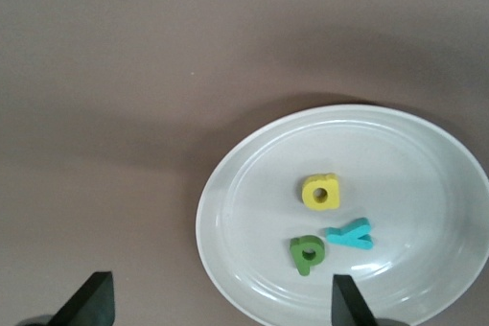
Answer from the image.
The gripper needs to line up with the beige plate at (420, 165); what side-to-side move does that take? A rough figure will do.
Answer:
About 5 inches to the right.
Teleop question: on the wrist feed, do I drive up or down to aim at the beige plate?
Answer:
In the picture, up.
How far in the gripper's pointing direction does the beige plate lie beyond the fingertips? A rough figure will do.
Answer:
3 inches forward.
